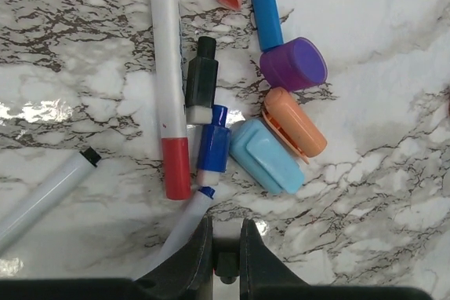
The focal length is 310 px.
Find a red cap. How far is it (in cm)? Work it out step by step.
Position in the image: (177, 164)
Edges: (175, 138), (177, 199)
Span in pixels = √((177 - 175)² + (199 - 138)²) = 61 px
Real span ≈ 3.0 cm
Depth = focal length · real span / span in pixels = 310 · 3.0 / 61 = 15.2 cm
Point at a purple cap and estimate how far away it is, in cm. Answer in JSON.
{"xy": [292, 64], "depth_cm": 14.7}
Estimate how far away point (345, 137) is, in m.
0.20
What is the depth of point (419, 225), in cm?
25.5
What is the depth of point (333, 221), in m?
0.21
